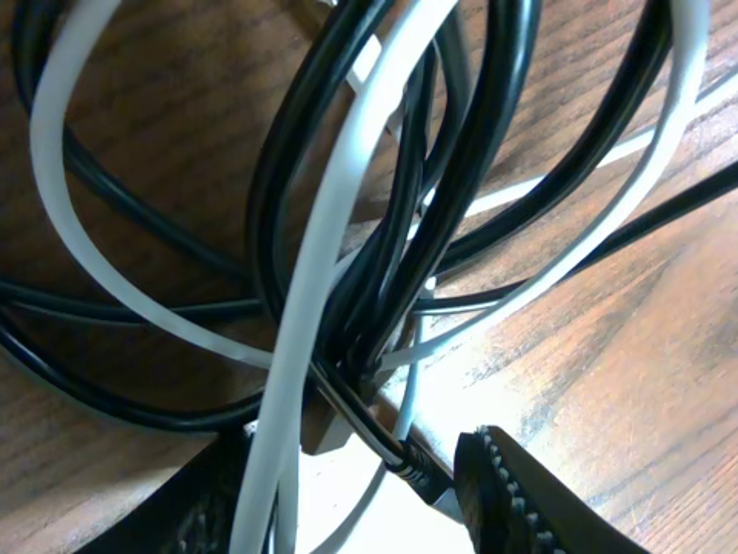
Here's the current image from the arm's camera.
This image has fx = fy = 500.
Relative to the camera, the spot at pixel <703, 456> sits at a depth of 17.8 centimeters.
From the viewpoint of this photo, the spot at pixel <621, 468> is 15.9 centimeters away.
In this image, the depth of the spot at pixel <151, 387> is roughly 9.0 centimeters.
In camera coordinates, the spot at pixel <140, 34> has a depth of 7.3 centimeters.
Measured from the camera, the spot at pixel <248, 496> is 6.8 centimeters away.
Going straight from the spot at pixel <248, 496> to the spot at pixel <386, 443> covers 4.0 centimeters.
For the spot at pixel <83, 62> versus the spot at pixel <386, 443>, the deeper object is the spot at pixel <386, 443>.
